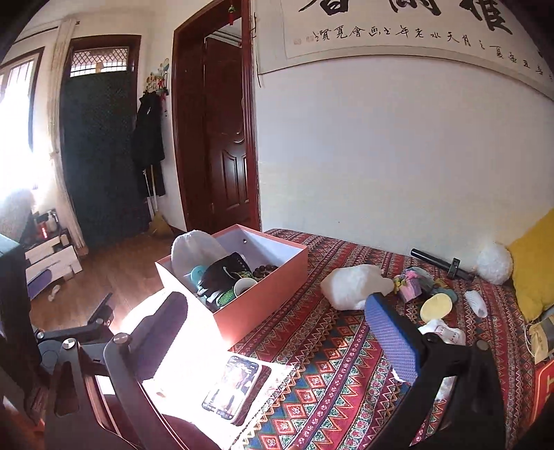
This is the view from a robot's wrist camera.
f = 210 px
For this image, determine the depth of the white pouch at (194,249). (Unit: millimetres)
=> 543 millimetres.
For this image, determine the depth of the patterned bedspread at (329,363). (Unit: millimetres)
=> 344 millimetres.
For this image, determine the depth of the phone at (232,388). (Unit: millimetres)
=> 306 millimetres.
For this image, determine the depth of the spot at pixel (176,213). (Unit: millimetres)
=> 1770 millimetres.
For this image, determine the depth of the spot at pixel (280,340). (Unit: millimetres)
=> 412 millimetres.
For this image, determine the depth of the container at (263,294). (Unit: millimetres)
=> 440 millimetres.
